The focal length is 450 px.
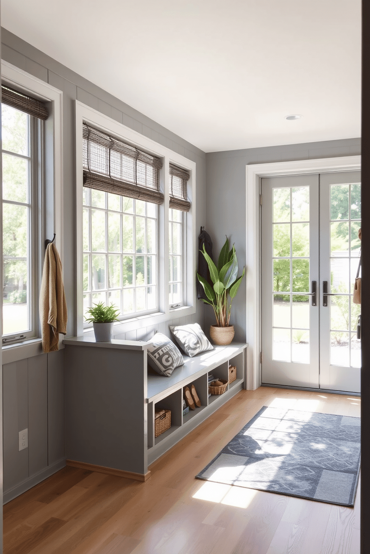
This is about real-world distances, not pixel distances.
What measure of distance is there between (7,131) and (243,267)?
2998 millimetres

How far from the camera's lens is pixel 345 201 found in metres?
4.68

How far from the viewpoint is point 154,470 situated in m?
2.93

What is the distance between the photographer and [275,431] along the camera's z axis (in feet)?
11.8

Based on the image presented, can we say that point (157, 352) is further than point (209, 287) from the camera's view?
No

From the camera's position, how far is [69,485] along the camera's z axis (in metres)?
2.69

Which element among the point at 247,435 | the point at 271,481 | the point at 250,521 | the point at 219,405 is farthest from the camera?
the point at 219,405

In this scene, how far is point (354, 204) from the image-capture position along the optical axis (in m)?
4.64

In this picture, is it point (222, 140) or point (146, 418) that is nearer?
point (146, 418)

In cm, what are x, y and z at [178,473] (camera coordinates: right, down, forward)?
(-4, 127, 289)

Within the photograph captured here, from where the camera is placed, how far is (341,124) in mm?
4098

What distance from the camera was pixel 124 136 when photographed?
354 centimetres

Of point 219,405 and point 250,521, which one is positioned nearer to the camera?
point 250,521

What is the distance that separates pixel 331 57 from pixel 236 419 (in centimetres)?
289

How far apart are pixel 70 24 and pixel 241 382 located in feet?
12.1

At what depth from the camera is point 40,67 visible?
2.68 metres

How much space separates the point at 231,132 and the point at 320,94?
1148mm

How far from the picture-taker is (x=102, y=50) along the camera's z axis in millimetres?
2656

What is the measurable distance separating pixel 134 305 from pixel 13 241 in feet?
4.72

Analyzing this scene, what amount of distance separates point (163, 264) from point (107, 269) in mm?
814

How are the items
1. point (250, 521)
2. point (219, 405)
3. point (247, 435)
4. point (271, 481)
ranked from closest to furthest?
point (250, 521) < point (271, 481) < point (247, 435) < point (219, 405)

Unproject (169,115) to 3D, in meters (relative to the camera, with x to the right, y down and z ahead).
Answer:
(-0.14, -1.39, 3.84)

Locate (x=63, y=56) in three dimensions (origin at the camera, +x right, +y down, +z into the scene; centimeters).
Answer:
(-75, -135, 274)
